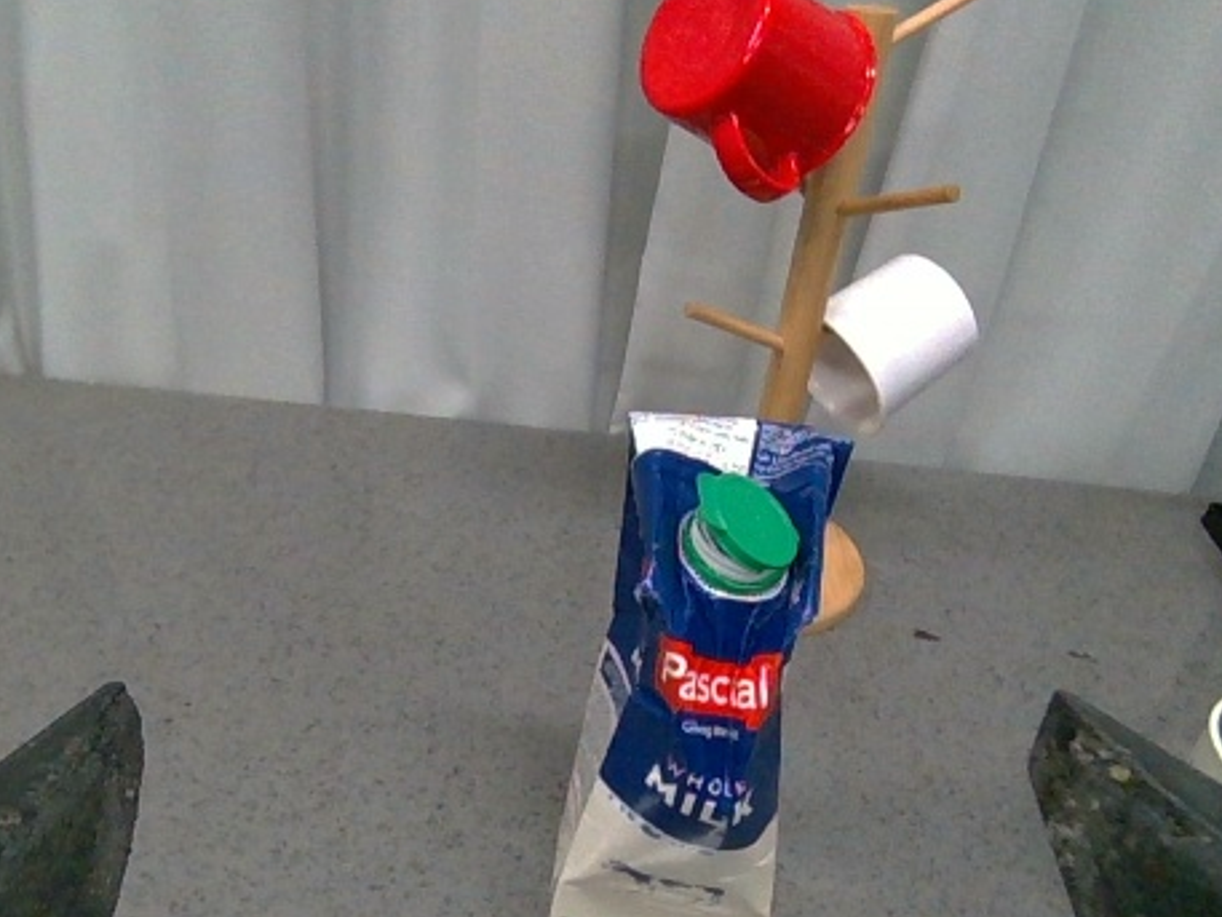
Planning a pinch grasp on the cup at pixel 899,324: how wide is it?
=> 8.6 cm
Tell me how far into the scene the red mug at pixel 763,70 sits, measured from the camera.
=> 39.9 cm
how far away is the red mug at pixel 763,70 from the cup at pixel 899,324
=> 17.0 cm
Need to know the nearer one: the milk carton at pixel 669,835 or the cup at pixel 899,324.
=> the milk carton
